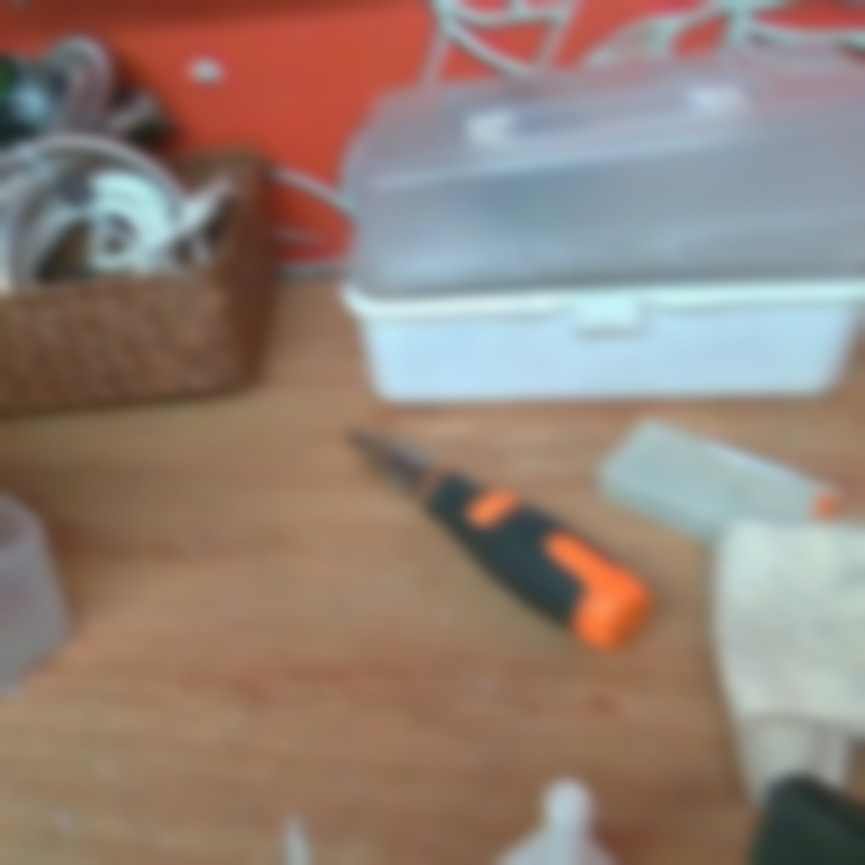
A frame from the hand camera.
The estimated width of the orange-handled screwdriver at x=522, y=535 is 33 mm.
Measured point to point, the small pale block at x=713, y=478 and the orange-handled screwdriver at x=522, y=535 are 103 mm apart.
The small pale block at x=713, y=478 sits 423 mm from the camera.
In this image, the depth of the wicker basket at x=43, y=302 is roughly 504 mm.
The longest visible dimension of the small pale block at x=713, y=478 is 87 mm.
